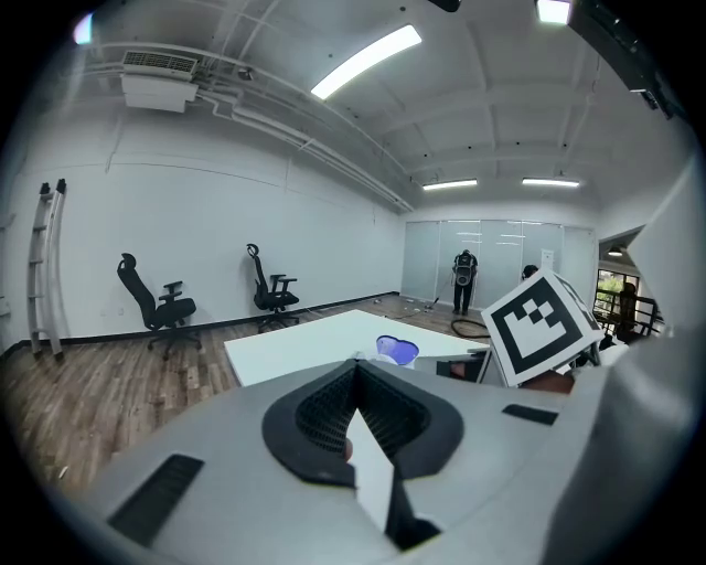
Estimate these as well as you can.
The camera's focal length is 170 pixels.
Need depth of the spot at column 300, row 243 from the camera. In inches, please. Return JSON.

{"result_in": 106.4}

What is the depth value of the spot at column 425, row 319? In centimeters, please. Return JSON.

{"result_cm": 294.5}

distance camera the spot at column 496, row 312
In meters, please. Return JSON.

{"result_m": 0.108}

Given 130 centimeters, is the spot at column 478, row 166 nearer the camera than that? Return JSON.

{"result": false}

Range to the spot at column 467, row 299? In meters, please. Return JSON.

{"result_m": 3.275}

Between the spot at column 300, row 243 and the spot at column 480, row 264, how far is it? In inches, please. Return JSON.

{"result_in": 165.8}

